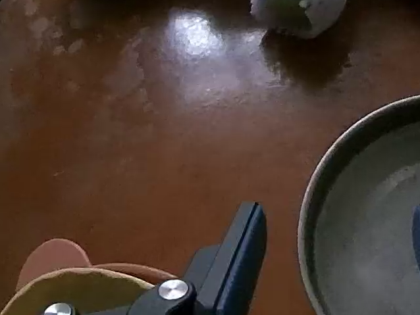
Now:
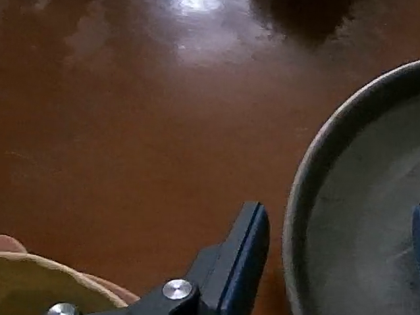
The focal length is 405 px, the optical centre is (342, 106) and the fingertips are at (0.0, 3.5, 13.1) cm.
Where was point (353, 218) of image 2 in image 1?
[350, 224]
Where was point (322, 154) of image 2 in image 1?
[326, 174]
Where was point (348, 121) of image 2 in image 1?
[347, 147]
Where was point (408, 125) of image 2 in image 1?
[395, 150]
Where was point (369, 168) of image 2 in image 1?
[364, 184]
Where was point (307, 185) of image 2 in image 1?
[313, 196]
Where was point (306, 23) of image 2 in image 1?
[310, 70]
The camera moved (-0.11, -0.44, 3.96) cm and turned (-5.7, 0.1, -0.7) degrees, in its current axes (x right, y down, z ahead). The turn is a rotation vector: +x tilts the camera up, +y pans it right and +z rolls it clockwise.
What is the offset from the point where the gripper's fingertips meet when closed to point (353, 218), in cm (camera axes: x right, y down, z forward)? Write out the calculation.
In image 1: (350, 224)
Lens distortion: small
Without the rotation = (350, 224) rotated by (5.7, -0.1, 0.7) degrees = (348, 181)
Disparity in y = 181 - 218 = -37 px
Pixels from centre = 181 - 106 = 75 px
Depth = (focal length × move down - pixels from centre × move ahead) / disparity = (405 × (-0.44) - 75 × 3.96) / (-37) = (-178.2 - 297) / (-37) = -475.2 / (-37) = 12.8 cm
Right of the camera = (x - centre x) × depth / focal length = (353 - 342) × 12.8 / 405 = 0.3 cm
Down from the camera = (y - centre y) × depth / focal length = (218 - 106) × 12.8 / 405 = 3.5 cm
Offset = (right, down, depth) - fingertips = (0.3, 3.5, 12.8) - (0.0, 3.5, 13.1) = (0.3, 0.0, -0.3) cm
Is that point where the fingertips would close? yes
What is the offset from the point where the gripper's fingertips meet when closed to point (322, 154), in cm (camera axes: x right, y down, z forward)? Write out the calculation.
In image 1: (326, 174)
Lens distortion: small
Without the rotation = (326, 174) rotated by (5.7, -0.1, 0.7) degrees = (325, 133)
Disparity in y = 133 - 154 = -21 px
Pixels from centre = 133 - 106 = 27 px
Depth = (focal length × move down - pixels from centre × move ahead) / disparity = (405 × (-0.44) - 27 × 3.96) / (-21) = (-178.2 - 106.92) / (-21) = -285.12 / (-21) = 13.6 cm
Right of the camera = (x - centre x) × depth / focal length = (322 - 342) × 13.6 / 405 = -0.7 cm
Down from the camera = (y - centre y) × depth / focal length = (154 - 106) × 13.6 / 405 = 1.6 cm
Offset = (right, down, depth) - fingertips = (-0.7, 1.6, 13.6) - (0.0, 3.5, 13.1) = (-0.7, -1.9, 0.5) cm
Is that point where the fingertips would close? maybe
